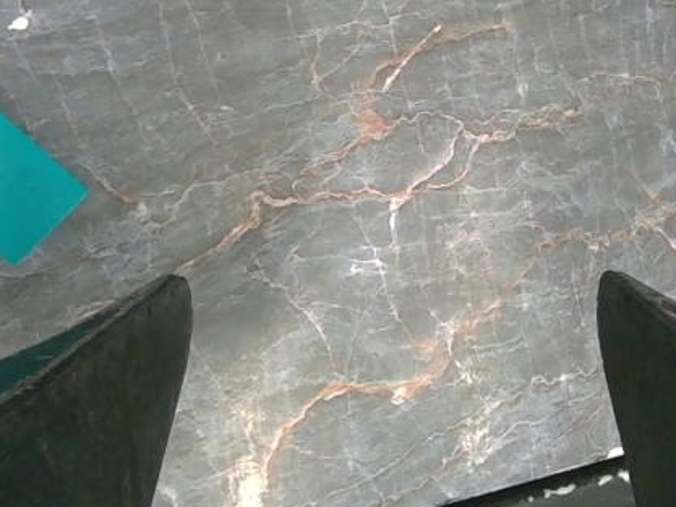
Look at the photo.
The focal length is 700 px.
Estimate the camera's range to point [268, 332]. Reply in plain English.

About 223mm from the camera.

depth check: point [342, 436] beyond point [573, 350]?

No.

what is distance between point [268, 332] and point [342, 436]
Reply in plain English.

~44mm

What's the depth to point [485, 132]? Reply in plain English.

The depth is 250mm.

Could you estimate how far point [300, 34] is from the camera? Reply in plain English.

About 219mm from the camera.

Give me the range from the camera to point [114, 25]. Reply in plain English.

Close to 198mm.

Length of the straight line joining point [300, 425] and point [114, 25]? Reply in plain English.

133mm

